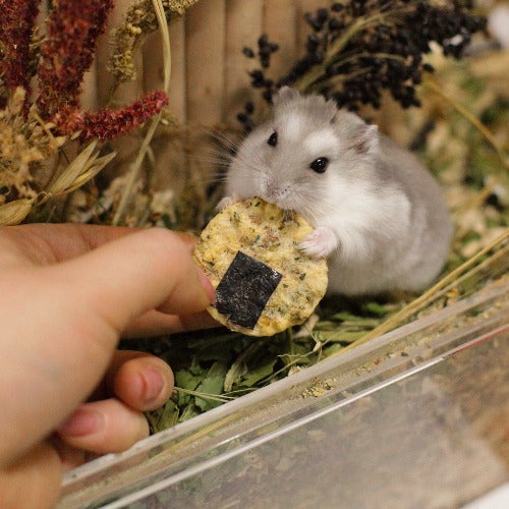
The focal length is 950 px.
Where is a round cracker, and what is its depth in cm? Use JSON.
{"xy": [268, 249], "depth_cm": 26.9}
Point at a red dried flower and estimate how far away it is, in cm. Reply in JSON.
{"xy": [110, 118], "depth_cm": 25.8}
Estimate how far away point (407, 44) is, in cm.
31.4
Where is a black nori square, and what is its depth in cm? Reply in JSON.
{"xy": [245, 290], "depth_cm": 26.4}
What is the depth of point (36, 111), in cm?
25.5
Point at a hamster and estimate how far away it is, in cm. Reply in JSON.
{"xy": [346, 194], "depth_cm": 28.1}
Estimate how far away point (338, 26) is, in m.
0.310
